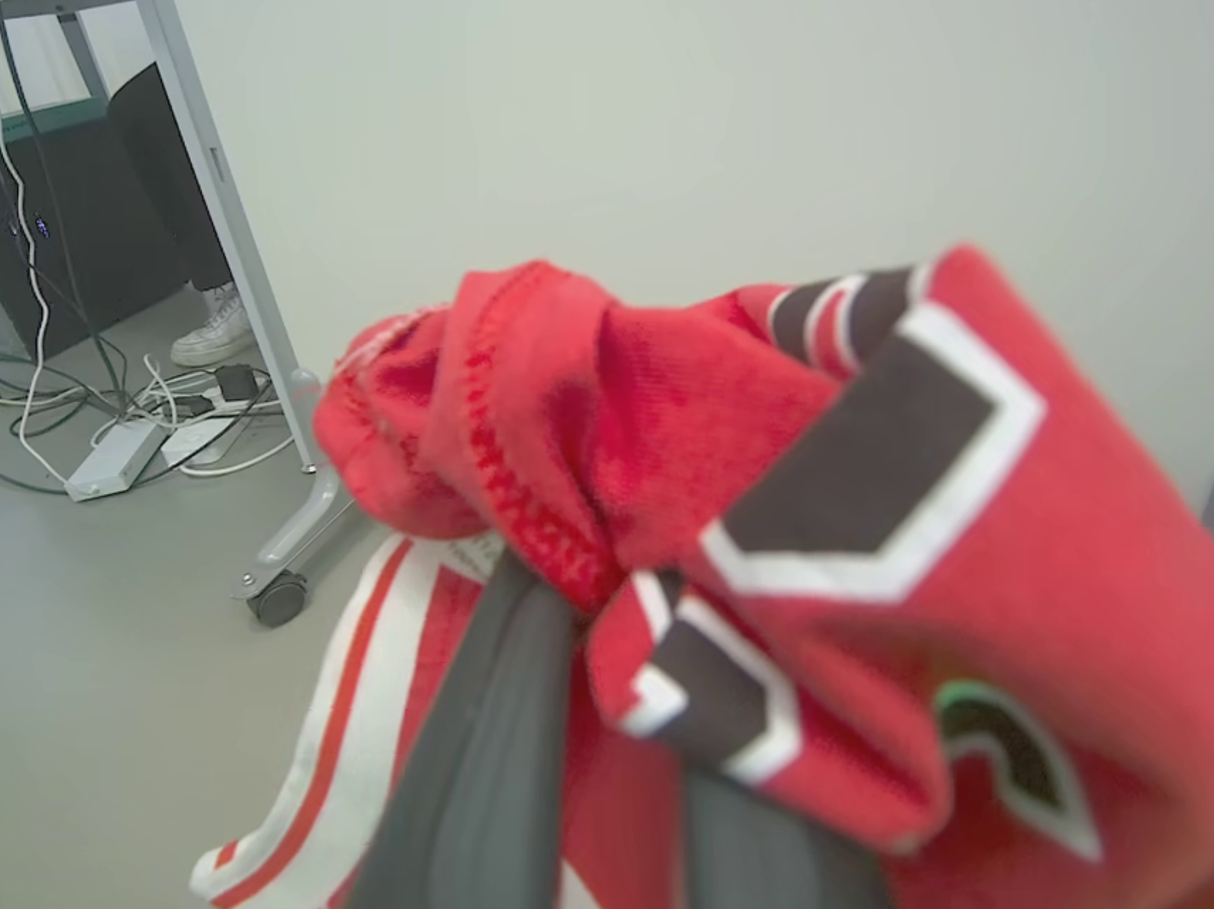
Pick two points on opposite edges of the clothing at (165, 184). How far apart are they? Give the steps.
Physical span ~ 38.2 cm
Endpoints: (128, 80), (203, 289)
Span in pixels = sqrt((203 - 128)**2 + (289 - 80)**2) = 222 px
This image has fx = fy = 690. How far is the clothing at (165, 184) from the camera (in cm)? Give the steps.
Depth = focal length * physical span / span in pixels = 690 * 38.2 / 222 = 118.7 cm
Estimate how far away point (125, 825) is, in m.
0.603
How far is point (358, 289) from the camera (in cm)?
73.3
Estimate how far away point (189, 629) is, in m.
0.804
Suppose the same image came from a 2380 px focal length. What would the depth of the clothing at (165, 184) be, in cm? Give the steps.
Depth = focal length * physical span / span in pixels = 2380 * 38.2 / 222 = 409.5 cm
